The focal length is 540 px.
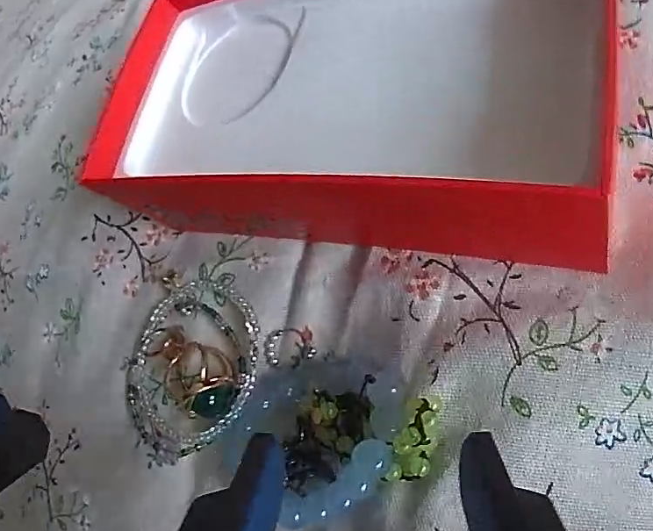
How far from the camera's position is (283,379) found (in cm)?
18.7

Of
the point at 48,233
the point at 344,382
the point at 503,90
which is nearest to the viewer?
the point at 503,90

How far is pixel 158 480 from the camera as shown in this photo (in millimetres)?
196

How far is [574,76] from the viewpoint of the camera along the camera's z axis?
12.3cm

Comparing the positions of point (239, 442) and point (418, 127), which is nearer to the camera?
point (418, 127)

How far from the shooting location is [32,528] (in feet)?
0.701

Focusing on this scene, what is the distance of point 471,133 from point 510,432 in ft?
0.274

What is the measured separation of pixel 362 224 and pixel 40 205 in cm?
22.1

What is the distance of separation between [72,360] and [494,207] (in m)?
0.209

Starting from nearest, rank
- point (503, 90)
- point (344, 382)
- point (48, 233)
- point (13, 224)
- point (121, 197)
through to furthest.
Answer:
point (503, 90)
point (344, 382)
point (121, 197)
point (48, 233)
point (13, 224)

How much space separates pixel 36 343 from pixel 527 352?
236 mm

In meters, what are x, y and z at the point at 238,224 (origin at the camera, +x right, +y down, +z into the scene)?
(-0.033, -0.015, 0.198)

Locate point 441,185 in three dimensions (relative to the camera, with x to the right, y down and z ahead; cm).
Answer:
(2.5, -1.8, 11.6)

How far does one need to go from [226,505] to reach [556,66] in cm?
13.0

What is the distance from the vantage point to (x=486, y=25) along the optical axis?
14.4 centimetres

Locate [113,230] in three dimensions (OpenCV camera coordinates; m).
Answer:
(-0.103, -0.018, 0.247)

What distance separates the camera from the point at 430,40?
15.4cm

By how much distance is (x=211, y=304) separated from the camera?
0.213 m

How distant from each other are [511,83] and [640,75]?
65 millimetres

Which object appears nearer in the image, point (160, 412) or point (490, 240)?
point (490, 240)

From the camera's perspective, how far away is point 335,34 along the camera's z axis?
0.176m

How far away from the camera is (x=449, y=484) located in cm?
14.3

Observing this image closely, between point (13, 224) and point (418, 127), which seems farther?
point (13, 224)
